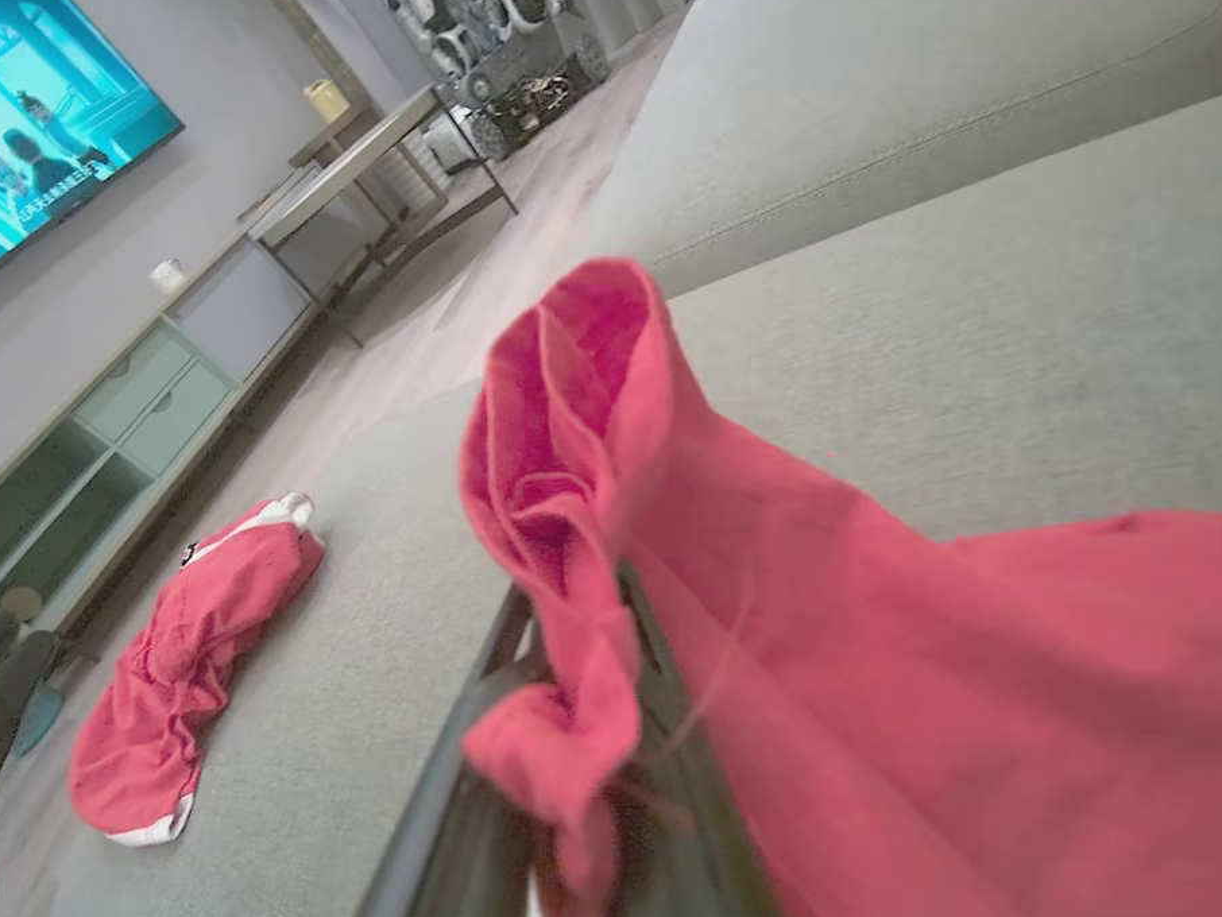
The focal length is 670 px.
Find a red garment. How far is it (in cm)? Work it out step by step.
Position in the image: (247, 571)
Endpoints: (104, 832), (273, 502)
Span in pixels = sqrt((273 - 104)**2 + (832 - 502)**2) = 371 px
Actual span ~ 22.1 cm
Depth = focal length * actual span / span in pixels = 670 * 22.1 / 371 = 39.9 cm
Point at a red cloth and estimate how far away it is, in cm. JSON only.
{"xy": [1068, 728], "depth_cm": 12.8}
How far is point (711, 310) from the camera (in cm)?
38.0
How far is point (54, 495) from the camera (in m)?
1.884
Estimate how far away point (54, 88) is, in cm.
217.3
